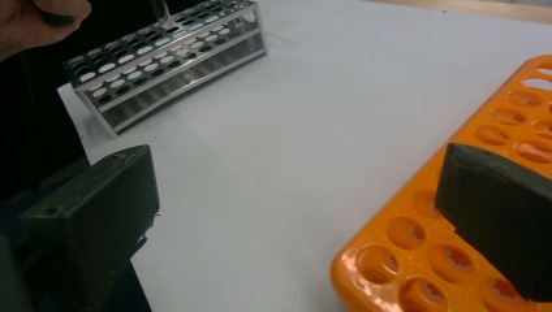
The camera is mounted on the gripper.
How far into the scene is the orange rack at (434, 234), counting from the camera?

5.4 inches.

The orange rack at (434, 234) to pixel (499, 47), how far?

11.7 inches.

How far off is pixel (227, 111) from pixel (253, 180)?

4.7 inches.

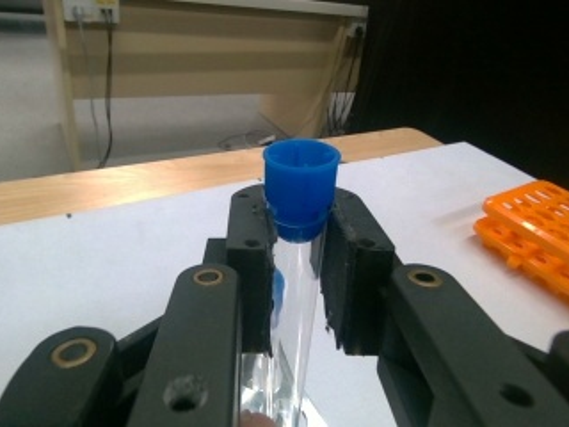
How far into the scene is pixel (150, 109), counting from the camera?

80.9 inches.

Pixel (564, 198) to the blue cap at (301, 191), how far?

17.4 inches.

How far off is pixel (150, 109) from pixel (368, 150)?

69.2 inches.

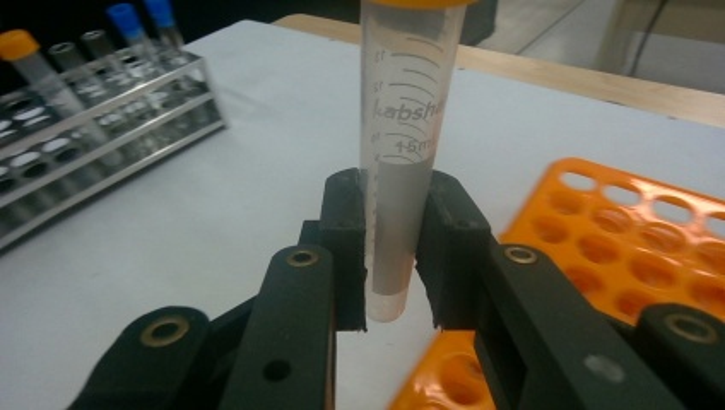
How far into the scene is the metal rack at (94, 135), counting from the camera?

11.8 inches.

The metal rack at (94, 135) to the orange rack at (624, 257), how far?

14.6 inches.

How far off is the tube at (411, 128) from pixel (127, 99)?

12.2 inches.

